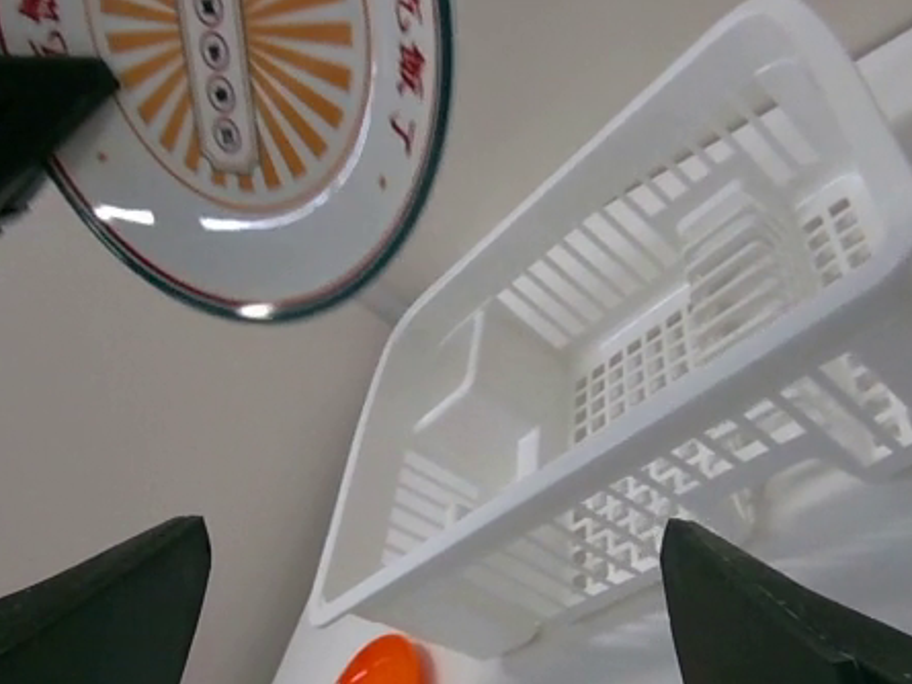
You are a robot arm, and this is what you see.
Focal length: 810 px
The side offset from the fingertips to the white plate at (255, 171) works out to 7.1 centimetres left.
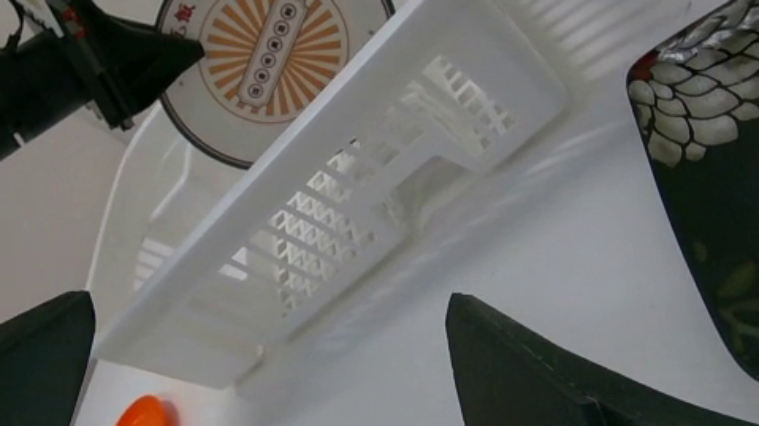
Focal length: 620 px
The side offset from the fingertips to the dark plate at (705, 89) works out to 21.0 centimetres right.
